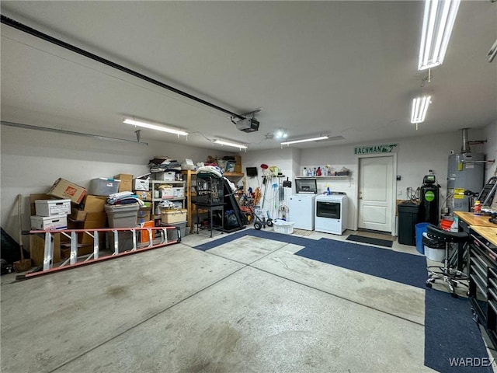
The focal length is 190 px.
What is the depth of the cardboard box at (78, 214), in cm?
384.8
